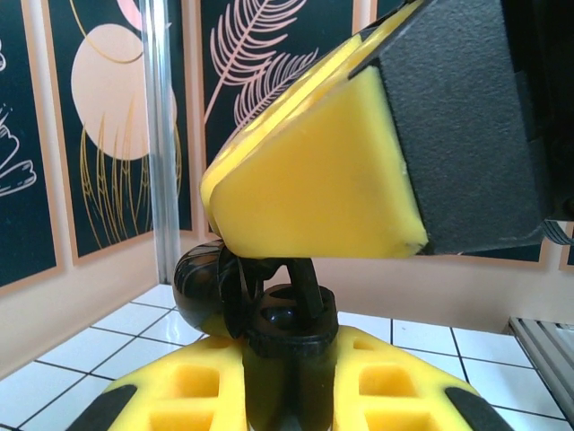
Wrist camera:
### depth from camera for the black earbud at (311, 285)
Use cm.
8.2

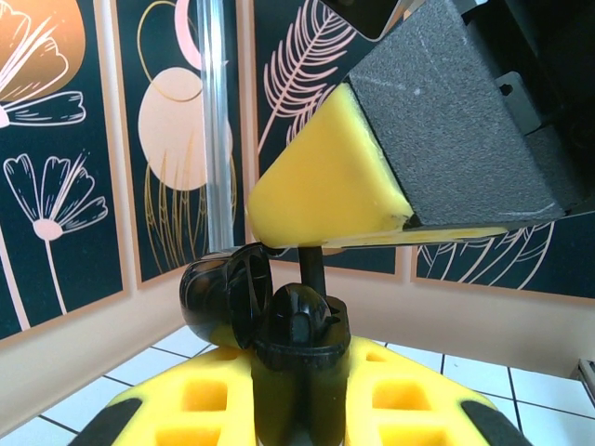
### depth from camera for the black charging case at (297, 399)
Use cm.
7.0

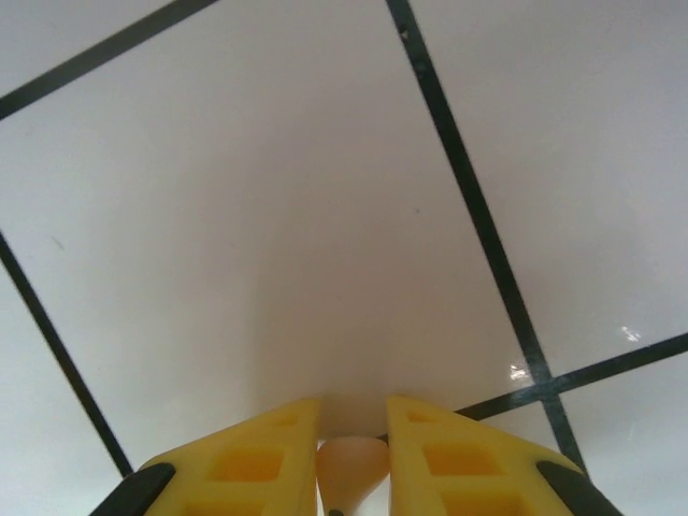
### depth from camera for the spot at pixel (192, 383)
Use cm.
9.7

